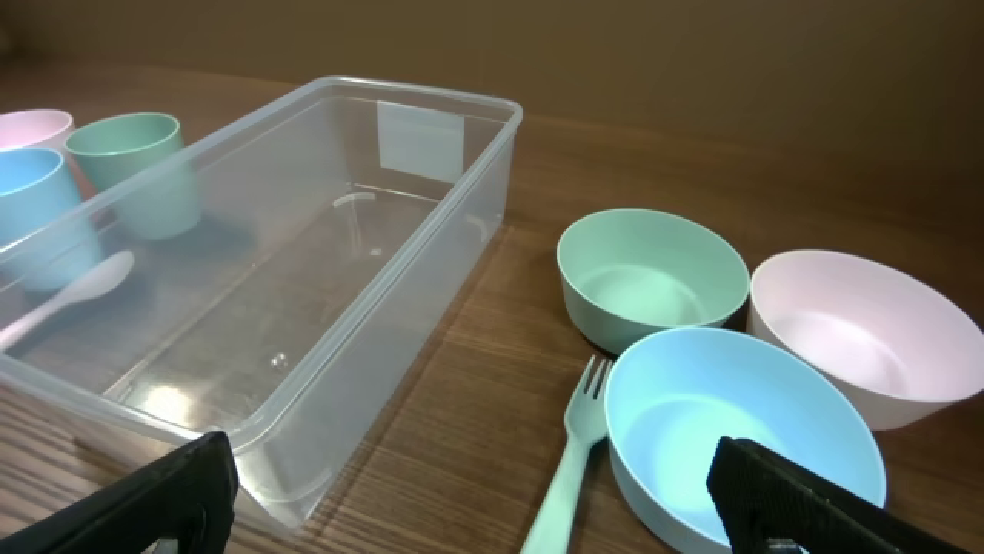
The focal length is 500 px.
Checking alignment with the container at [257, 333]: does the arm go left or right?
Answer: Left.
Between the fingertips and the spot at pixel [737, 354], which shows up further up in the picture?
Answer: The spot at pixel [737, 354].
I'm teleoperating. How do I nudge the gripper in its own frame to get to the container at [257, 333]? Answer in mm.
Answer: Left 154 mm / down 100 mm / forward 210 mm.
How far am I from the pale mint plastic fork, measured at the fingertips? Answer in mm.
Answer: Approximately 202 mm.
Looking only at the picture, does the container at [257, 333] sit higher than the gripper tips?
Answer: Yes.
